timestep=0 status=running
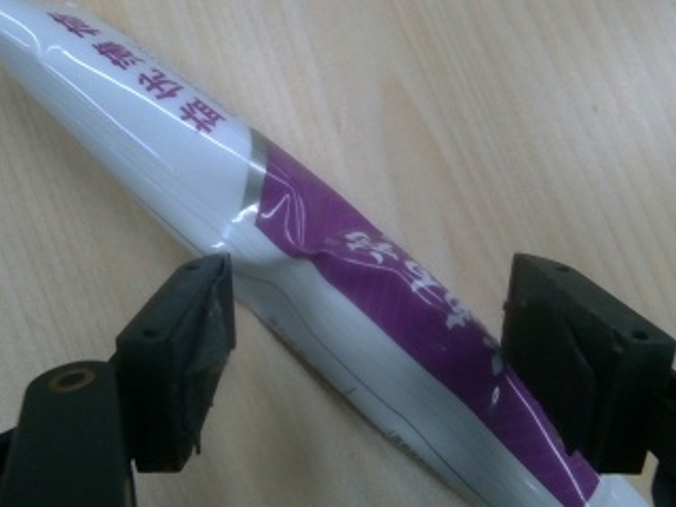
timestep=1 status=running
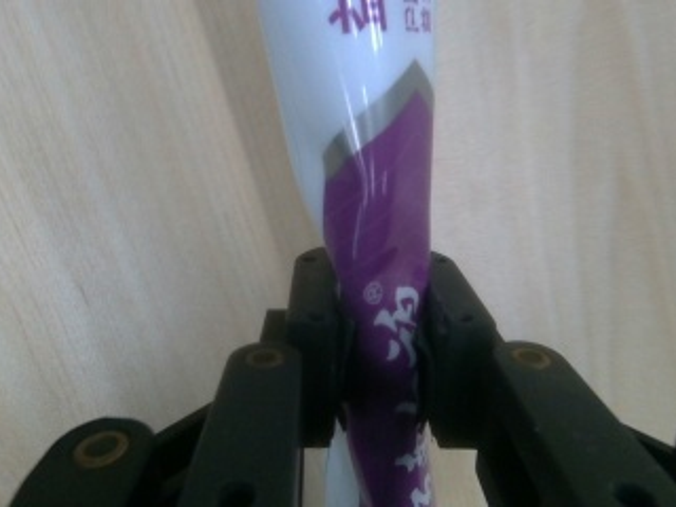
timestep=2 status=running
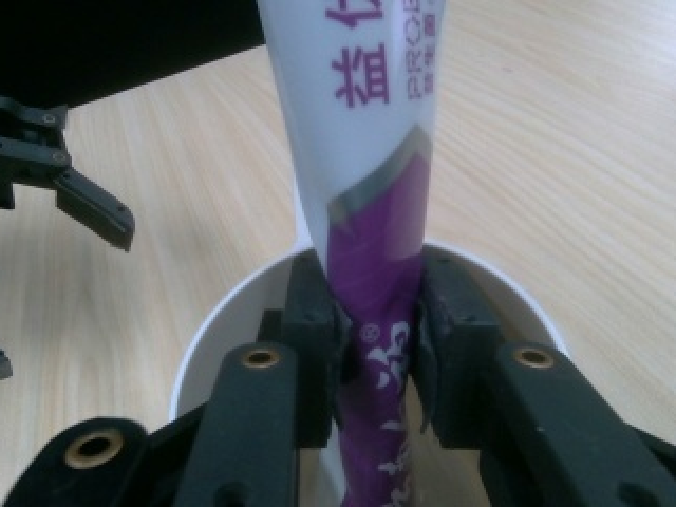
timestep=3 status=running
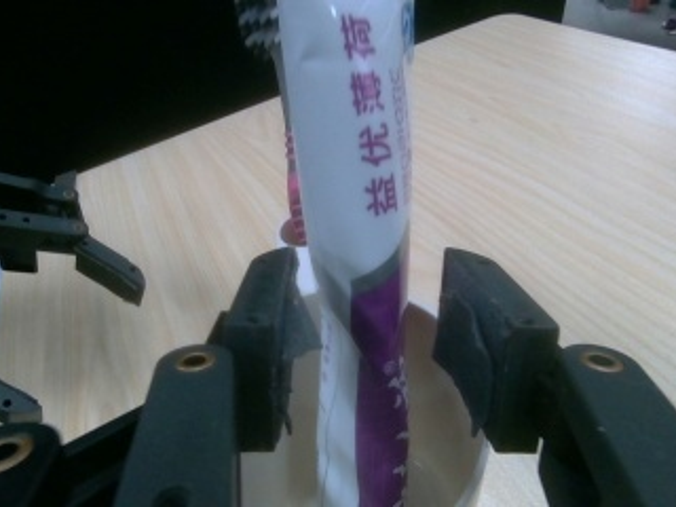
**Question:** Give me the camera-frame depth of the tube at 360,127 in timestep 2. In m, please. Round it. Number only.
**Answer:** 0.07

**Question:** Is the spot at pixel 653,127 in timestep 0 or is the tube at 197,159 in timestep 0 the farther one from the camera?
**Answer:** spot at pixel 653,127 in timestep 0

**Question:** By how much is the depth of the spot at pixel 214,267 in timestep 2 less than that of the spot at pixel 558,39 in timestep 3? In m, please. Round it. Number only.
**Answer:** 0.23

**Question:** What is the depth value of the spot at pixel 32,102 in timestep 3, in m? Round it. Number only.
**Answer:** 0.59

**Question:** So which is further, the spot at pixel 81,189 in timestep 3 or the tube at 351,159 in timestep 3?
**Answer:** spot at pixel 81,189 in timestep 3

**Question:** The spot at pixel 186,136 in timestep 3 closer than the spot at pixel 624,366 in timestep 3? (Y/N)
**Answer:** N.

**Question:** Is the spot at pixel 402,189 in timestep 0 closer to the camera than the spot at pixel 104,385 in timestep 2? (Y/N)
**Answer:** Y.

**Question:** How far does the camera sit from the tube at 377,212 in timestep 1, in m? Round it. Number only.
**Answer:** 0.07

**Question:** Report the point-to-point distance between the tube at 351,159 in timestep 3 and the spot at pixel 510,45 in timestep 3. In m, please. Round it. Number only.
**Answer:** 0.49

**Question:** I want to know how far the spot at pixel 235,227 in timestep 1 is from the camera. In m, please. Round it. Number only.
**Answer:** 0.13

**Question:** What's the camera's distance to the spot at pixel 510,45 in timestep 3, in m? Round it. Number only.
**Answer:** 0.49

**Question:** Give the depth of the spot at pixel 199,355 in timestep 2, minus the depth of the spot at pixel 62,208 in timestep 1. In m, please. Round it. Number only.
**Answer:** -0.05

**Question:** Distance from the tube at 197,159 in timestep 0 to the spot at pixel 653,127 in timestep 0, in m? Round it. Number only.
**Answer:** 0.16

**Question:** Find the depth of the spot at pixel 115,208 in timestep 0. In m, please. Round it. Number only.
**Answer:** 0.12

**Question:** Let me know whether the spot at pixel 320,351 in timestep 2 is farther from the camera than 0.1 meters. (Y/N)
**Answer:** N.

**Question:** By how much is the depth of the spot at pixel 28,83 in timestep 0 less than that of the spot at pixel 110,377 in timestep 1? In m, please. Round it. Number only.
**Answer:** 0.05

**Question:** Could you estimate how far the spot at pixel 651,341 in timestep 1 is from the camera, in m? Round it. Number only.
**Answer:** 0.15

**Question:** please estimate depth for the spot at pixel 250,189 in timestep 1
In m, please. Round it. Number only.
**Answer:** 0.13

